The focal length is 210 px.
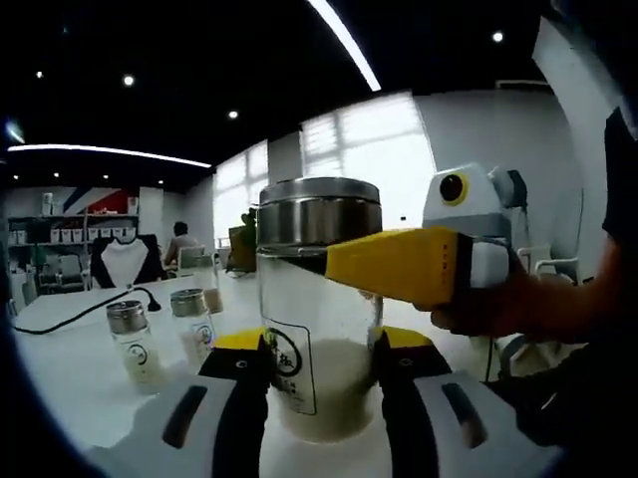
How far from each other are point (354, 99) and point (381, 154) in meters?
0.970

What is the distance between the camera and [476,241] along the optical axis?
0.235ft

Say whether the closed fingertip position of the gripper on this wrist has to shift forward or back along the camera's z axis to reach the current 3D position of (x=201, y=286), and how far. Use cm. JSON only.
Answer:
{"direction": "forward", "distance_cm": 24.4}

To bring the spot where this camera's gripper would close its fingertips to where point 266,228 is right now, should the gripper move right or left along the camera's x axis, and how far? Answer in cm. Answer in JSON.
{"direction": "left", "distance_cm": 2.0}

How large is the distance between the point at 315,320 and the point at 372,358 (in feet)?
0.121

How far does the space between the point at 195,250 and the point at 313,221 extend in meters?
2.808

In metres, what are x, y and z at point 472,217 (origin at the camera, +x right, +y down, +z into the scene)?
(0.103, -0.014, 0.121)

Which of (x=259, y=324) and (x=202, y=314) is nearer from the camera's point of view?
(x=202, y=314)

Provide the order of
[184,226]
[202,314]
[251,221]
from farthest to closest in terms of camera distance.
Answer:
[184,226] > [251,221] > [202,314]

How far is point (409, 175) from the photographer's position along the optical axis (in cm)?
220.7

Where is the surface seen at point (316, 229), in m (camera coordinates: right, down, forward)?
(-0.003, -0.003, 0.071)

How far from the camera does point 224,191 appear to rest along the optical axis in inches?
148.48

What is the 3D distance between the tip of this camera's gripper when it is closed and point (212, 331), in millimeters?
155

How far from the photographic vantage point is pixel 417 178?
2164mm

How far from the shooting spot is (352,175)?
253.5 centimetres

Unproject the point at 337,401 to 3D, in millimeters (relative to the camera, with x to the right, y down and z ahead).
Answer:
(6, 75, 74)

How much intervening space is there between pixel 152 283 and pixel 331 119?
2.826 meters

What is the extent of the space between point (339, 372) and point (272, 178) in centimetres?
328.5

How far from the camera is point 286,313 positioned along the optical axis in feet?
0.247

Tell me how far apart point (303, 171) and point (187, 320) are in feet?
9.350

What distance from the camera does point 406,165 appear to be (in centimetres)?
221.5

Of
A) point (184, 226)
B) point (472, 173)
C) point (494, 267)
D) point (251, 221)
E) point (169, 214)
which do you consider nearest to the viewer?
point (494, 267)

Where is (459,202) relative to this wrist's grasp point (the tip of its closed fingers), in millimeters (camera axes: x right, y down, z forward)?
(102, -76, 8)

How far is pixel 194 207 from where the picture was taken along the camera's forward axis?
426.8 cm

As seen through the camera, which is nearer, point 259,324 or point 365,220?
point 365,220

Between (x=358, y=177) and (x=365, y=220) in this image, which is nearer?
(x=365, y=220)

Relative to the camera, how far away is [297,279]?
0.073 metres
